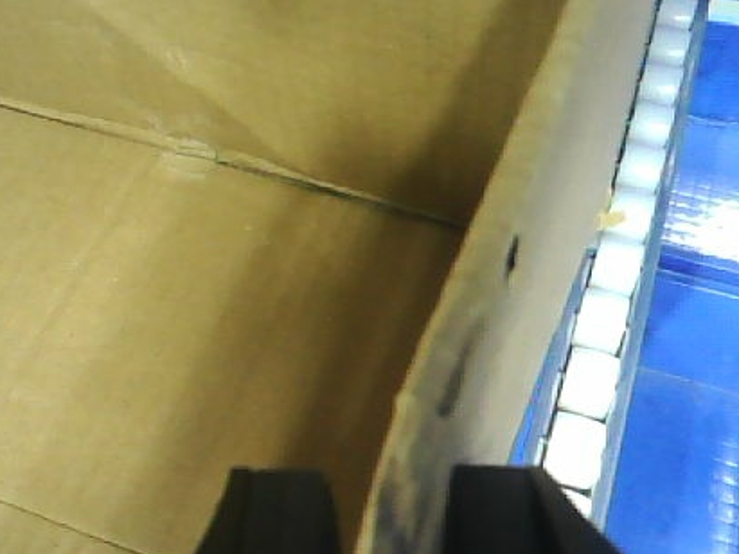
**Say whether the spot at pixel x=509, y=378 is located less than 0.13 m from the camera that shot this. Return JSON.**
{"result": false}

**Quick one: depth of the spot at pixel x=162, y=491? (in metres) Return JSON.**
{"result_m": 0.292}

**Tell me how far into the scene the spot at pixel x=137, y=432 sits, measured from the camera. (in metres) Return JSON.**
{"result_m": 0.304}

**Depth reading at the spot at pixel x=45, y=315? (in metres) Return JSON.**
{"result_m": 0.330}

**In this image, is the spot at pixel x=96, y=193 over 0.9 m away from the camera? Return JSON.**
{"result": false}

**distance from the spot at pixel x=137, y=432 to the spot at pixel x=45, y=315? (in metres) Return JSON.**
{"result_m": 0.062}

**What's the z-distance of the spot at pixel x=545, y=141 from the camera? (in metres) Return JSON.**
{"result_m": 0.115}

**Where along the depth axis is the spot at pixel x=222, y=369, counting from the camera? (in metres) Return JSON.**
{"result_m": 0.315}

